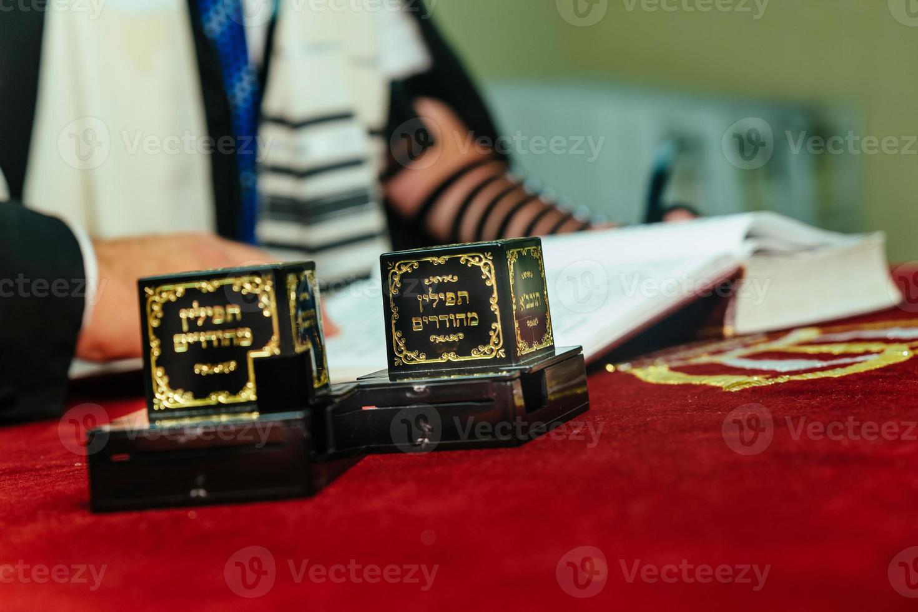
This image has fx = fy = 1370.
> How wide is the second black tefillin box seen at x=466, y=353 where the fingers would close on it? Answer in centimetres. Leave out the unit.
6.4
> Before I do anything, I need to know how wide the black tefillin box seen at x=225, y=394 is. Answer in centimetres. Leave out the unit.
6.1
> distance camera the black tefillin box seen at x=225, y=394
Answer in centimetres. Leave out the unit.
35.8
